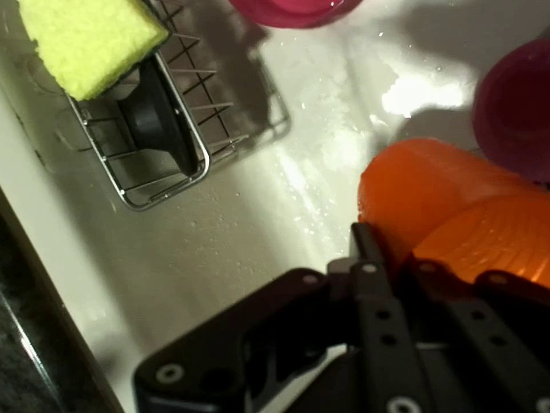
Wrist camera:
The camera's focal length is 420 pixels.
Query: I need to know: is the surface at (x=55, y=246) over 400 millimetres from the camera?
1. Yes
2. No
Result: 2
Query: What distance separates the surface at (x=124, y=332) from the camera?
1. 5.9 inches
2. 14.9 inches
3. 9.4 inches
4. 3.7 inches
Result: 3
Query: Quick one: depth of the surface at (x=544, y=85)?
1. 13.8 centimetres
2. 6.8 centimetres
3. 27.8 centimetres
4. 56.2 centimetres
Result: 3
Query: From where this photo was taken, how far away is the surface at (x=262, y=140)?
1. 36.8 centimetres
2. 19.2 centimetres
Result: 1
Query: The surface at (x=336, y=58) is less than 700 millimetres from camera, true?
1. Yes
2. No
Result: 1
